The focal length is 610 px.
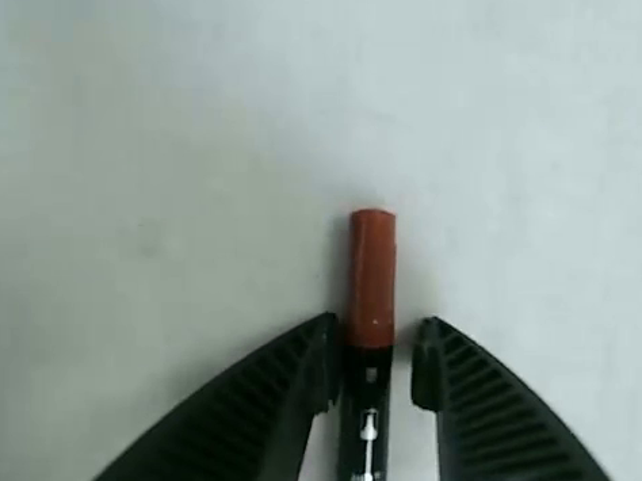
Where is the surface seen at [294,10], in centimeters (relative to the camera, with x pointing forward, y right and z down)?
(14.9, -0.6, -5.6)

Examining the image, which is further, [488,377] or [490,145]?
[490,145]

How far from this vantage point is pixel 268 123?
150 mm

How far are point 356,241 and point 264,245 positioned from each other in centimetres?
2.4

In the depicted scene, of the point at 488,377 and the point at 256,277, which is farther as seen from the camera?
the point at 256,277

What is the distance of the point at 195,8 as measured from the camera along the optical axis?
0.148m

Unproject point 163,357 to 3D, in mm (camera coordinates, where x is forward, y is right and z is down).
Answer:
(157, -39, 29)

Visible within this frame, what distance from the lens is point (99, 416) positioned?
0.159 meters

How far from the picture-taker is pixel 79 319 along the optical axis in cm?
15.6

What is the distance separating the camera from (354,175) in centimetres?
15.2

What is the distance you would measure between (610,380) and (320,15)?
4.74 inches

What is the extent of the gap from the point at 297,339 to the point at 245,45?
0.072 metres

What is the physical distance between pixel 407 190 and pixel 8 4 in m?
0.103

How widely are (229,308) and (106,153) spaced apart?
0.047 metres

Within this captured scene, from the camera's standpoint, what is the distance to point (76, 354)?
0.157 m

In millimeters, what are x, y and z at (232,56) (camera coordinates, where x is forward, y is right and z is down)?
(149, -21, -44)

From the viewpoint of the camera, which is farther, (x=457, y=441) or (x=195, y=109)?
(x=195, y=109)

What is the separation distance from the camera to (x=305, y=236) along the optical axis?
153 mm

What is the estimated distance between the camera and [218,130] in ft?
0.493

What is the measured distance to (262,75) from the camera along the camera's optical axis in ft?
0.490
